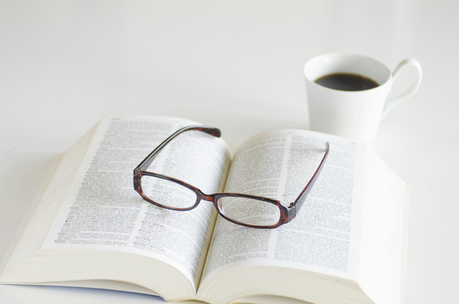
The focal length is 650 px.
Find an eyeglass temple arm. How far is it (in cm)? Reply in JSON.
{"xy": [170, 138], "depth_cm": 57.8}
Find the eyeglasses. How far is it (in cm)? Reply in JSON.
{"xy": [220, 201], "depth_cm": 53.6}
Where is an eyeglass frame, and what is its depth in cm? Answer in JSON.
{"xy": [216, 197], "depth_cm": 52.5}
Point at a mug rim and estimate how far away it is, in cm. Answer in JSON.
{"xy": [347, 54], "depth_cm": 64.8}
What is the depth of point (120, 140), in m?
0.597
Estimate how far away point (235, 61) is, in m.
0.817
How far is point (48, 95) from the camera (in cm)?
76.1
